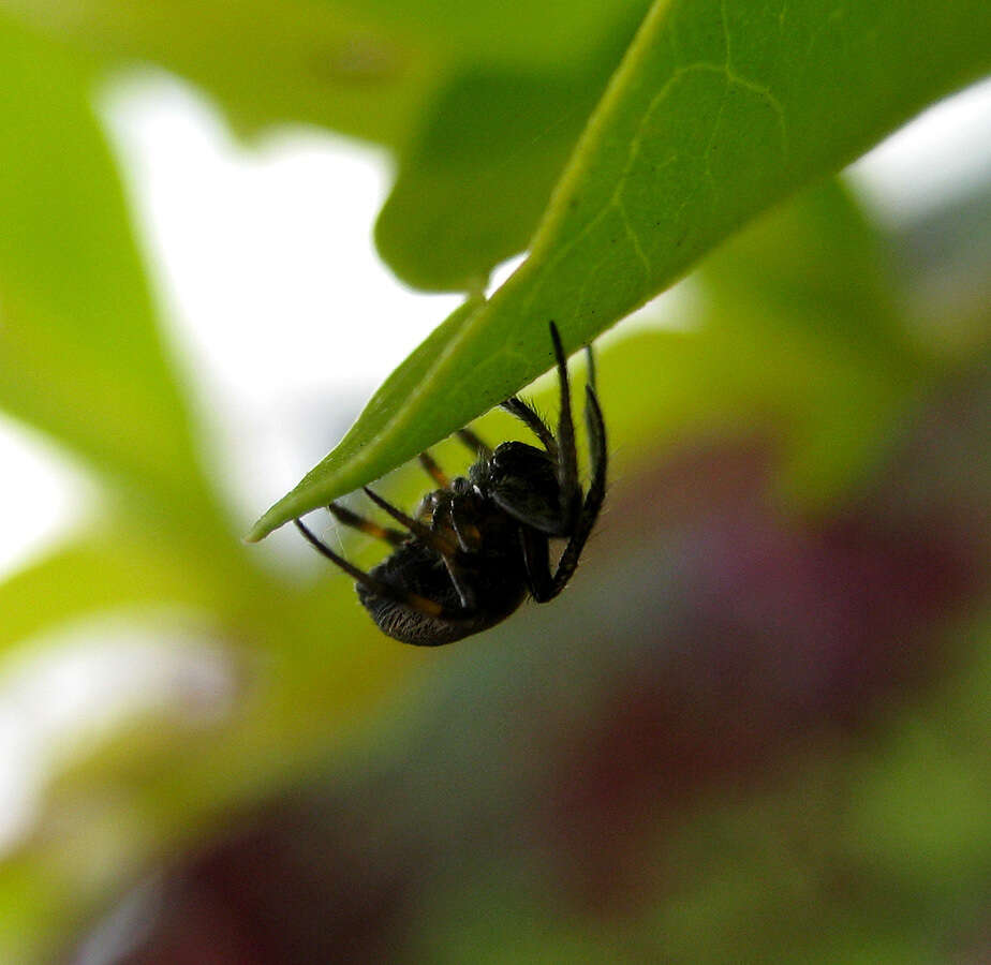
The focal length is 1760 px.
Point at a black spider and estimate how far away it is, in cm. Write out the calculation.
Position in the image: (483, 529)
Endpoints: (376, 622), (602, 422)
Size in pixels = √((602 − 376)² + (622 − 422)²) = 302 px
Real size ≈ 1.0 cm
Distance = focal length × real size / size in pixels = 1760 × 1.0 / 302 = 5.8 cm
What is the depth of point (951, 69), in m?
0.044
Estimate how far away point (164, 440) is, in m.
0.074
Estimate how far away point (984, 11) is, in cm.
4.4
